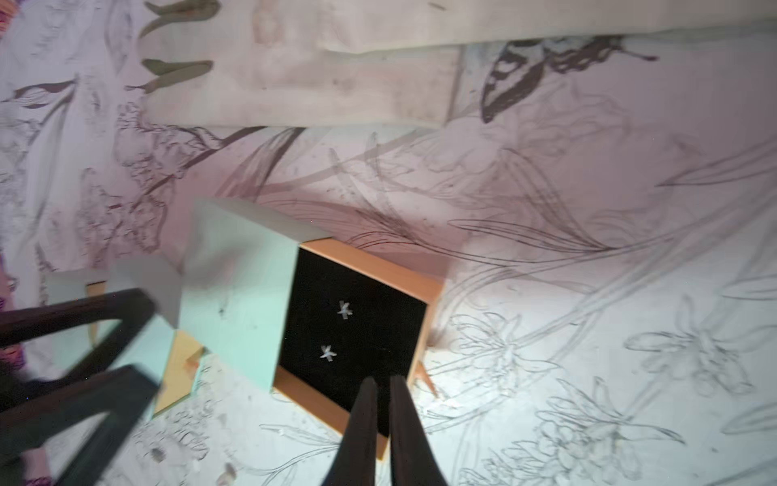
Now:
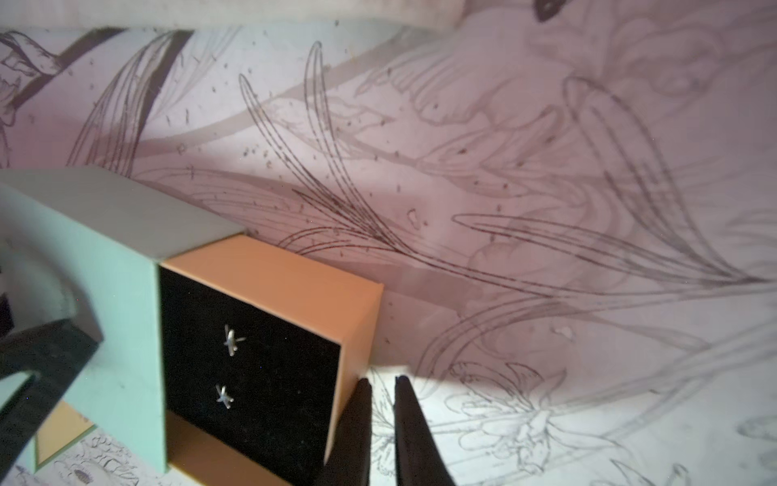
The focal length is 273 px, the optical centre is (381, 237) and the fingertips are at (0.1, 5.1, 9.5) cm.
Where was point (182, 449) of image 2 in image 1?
[284, 383]
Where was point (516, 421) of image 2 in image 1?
[494, 355]
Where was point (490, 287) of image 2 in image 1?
[471, 262]
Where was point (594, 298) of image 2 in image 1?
[529, 265]
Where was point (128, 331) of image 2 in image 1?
[268, 287]
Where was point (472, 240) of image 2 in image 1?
[459, 235]
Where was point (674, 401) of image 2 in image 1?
[585, 330]
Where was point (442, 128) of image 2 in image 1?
[440, 173]
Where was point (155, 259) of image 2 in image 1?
[297, 242]
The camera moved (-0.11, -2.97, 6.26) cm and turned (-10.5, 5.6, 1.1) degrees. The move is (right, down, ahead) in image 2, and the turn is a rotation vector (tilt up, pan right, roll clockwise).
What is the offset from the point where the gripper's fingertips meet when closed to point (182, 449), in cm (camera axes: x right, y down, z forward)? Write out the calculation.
In image 1: (284, 383)
Lens distortion: small
Corrected for the turn = (284, 383) rotated by (10.5, -5.6, -1.1) degrees = (264, 330)
Parallax in y = 330 - 449 = -119 px
Pixels from centre = 330 - 237 = 93 px
Depth = (focal length * move down - pixels from centre * move ahead) / parallax = (273 * (-2.97) - 93 * 6.26) / (-119) = (-810.81 - 582.18) / (-119) = -1392.99 / (-119) = 11.7 cm
Right of the camera: about -8.5 cm
Down from the camera: about 8.5 cm
From the fingertips = (right, down, depth) - fingertips = (-8.5, 8.5, 11.7) - (0.1, 5.1, 9.5) = (-8.6, 3.4, 2.2) cm
Would closing now pinch that exact spot? no
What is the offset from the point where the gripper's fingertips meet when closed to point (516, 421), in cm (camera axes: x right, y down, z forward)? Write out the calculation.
In image 1: (494, 355)
Lens distortion: small
Corrected for the turn = (494, 355) rotated by (10.5, -5.6, -1.1) degrees = (460, 295)
Parallax in y = 295 - 421 = -126 px
Pixels from centre = 295 - 237 = 58 px
Depth = (focal length * move down - pixels from centre * move ahead) / parallax = (273 * (-2.97) - 58 * 6.26) / (-126) = (-810.81 - 363.08) / (-126) = -1173.89 / (-126) = 9.3 cm
Right of the camera: about 4.6 cm
Down from the camera: about 5.8 cm
From the fingertips = (right, down, depth) - fingertips = (4.6, 5.8, 9.3) - (0.1, 5.1, 9.5) = (4.5, 0.7, -0.2) cm
Would closing now pinch that exact spot? maybe
